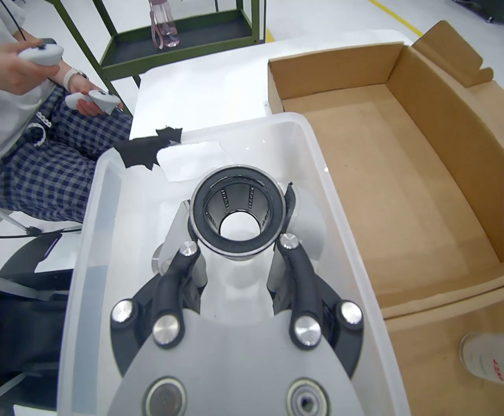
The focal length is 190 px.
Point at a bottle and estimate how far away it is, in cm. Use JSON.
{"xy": [162, 19], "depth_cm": 75.7}
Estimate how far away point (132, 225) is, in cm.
24.6
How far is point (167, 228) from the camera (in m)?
0.242
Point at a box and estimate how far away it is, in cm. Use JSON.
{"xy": [408, 126], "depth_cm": 26.0}
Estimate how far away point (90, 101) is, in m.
0.446
